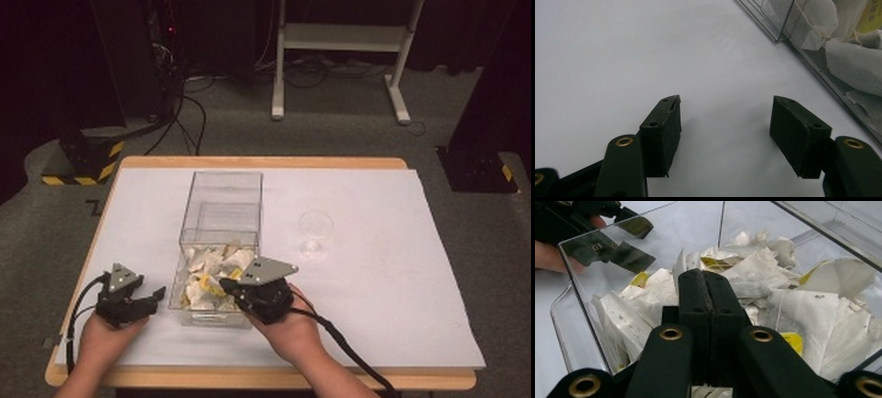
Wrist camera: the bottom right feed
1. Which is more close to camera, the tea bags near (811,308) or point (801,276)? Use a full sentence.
For the tea bags near (811,308) versus point (801,276), closer to the camera is the tea bags near (811,308).
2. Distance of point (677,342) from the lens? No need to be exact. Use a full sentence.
From the viewpoint of this photo, point (677,342) is 7 centimeters away.
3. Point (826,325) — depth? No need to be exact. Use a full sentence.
From the viewpoint of this photo, point (826,325) is 16 centimeters away.
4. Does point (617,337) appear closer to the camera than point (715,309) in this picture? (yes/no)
No
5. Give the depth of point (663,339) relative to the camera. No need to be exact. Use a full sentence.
Point (663,339) is at a depth of 7 centimeters.
